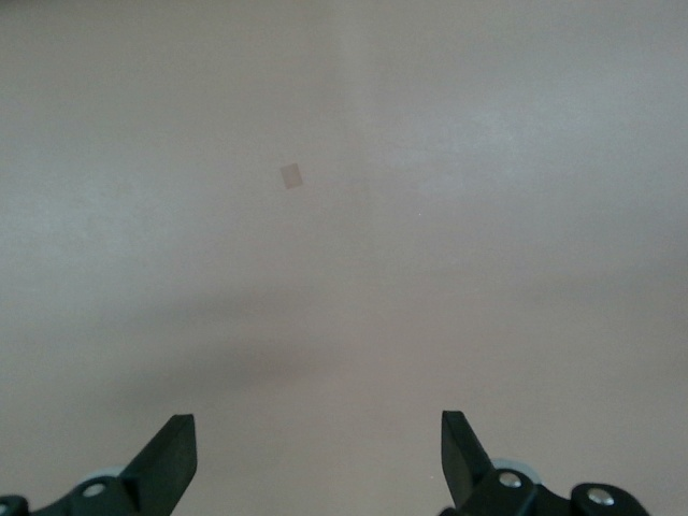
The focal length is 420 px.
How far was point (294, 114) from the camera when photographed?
53.9 centimetres

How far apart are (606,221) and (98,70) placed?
2.286ft

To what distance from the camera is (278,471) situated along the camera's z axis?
23.63 inches

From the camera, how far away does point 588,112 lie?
1.762 ft

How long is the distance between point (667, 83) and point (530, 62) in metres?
0.18

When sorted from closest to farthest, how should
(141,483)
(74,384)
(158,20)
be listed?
(141,483) < (158,20) < (74,384)

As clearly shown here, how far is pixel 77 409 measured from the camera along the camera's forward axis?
0.59m

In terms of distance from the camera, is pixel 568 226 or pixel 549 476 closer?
pixel 568 226

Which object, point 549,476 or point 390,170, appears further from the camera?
point 549,476

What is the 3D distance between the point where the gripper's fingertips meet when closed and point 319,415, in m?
0.45

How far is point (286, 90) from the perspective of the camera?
0.54m

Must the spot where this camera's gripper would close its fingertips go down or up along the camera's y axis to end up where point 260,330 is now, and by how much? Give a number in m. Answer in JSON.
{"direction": "down", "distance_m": 0.031}

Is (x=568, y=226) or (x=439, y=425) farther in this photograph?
(x=439, y=425)

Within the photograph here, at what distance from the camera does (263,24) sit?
1.722 ft

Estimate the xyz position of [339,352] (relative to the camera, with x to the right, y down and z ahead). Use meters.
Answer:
(-0.011, 0.124, 0.578)

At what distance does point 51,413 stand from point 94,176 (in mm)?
343

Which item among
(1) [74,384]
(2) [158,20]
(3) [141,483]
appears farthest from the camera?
(1) [74,384]

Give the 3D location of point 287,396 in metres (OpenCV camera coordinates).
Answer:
(-0.084, 0.188, 0.586)

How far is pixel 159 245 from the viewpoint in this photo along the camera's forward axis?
560 mm

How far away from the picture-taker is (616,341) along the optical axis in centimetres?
57.4

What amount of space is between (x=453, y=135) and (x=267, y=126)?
24.2 cm

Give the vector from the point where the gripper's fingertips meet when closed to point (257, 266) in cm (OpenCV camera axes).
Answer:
(-11.1, -5.8, 39.9)

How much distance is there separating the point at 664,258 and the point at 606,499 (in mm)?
600

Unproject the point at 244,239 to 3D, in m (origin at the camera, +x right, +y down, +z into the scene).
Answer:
(-0.138, -0.032, 0.559)

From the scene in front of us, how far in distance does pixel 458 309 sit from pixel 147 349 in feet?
1.43

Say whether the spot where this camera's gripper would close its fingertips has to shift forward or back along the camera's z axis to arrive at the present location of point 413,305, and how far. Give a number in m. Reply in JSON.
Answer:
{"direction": "forward", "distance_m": 0.405}

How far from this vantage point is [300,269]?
1.849ft
